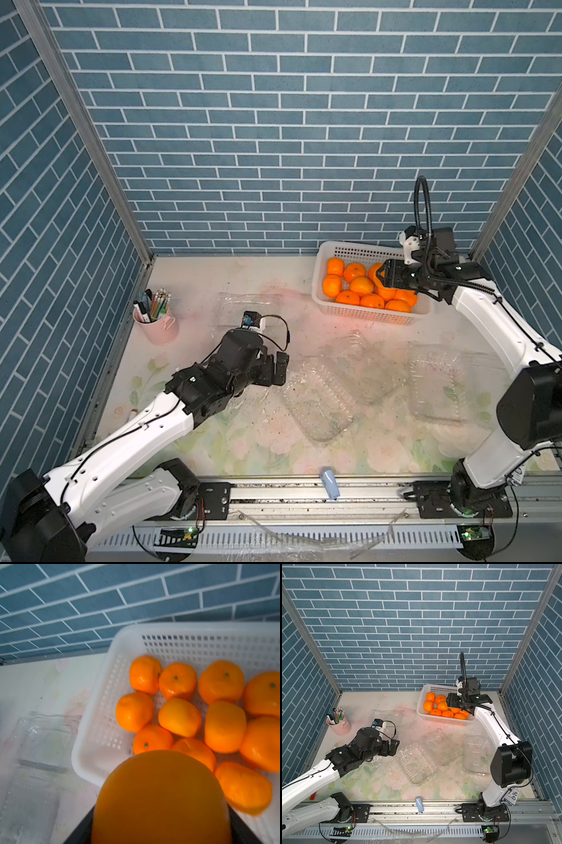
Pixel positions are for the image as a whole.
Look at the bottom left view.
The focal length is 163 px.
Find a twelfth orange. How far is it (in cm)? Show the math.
Location: (161, 797)
Endpoints: (96, 802), (226, 802)
Size in pixels = 226 - 96 = 130 px
Real size: about 6.2 cm
Distance = focal length * real size / size in pixels = 163 * 6.2 / 130 = 7.8 cm
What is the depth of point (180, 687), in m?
0.300
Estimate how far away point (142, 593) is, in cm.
33.1
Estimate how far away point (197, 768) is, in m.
0.083
